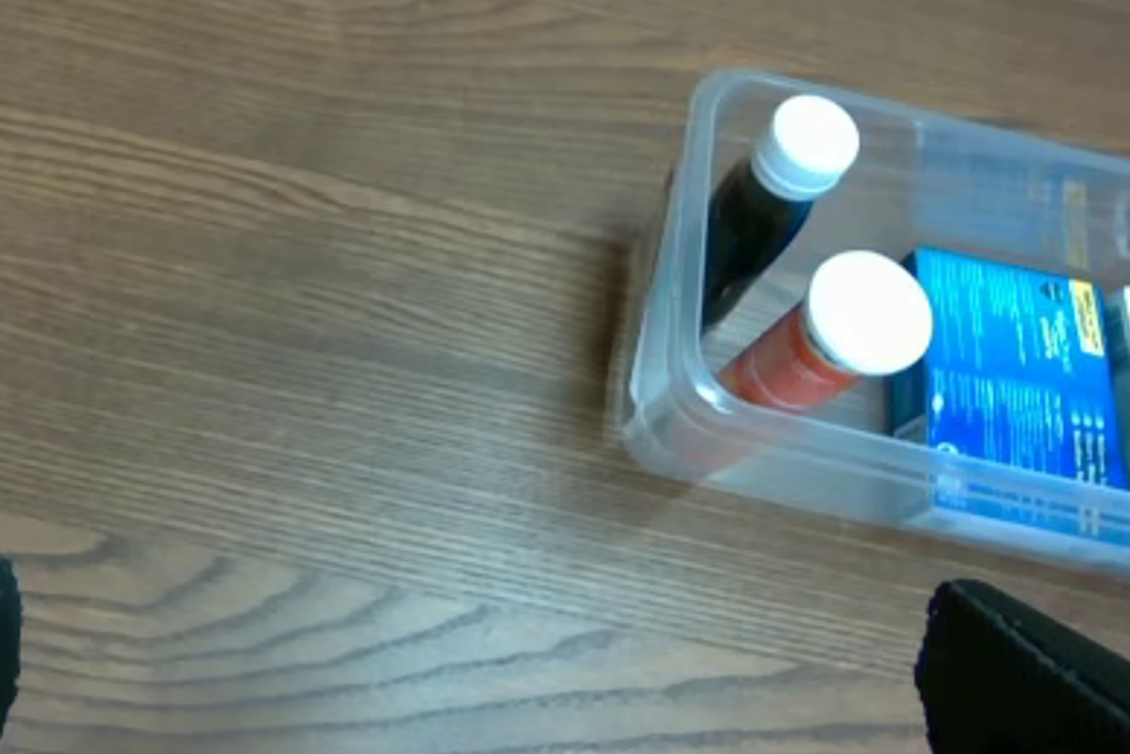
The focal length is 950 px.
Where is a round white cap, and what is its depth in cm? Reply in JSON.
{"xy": [808, 144], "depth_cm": 30.3}
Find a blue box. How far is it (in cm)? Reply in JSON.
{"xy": [1003, 397], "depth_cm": 36.9}
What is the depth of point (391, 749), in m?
0.31
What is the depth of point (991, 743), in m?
0.08
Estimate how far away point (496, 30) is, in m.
0.45
